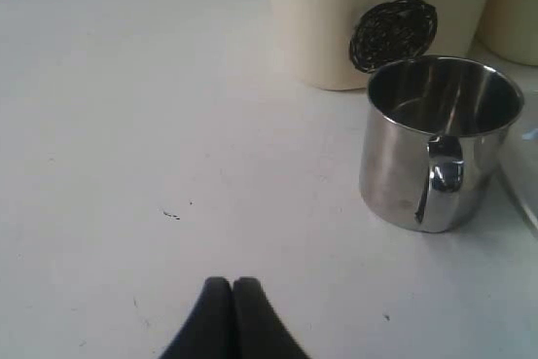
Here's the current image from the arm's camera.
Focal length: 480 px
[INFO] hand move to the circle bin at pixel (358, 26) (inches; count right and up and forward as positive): [4, 2, 11]
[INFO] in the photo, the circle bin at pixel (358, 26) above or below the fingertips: above
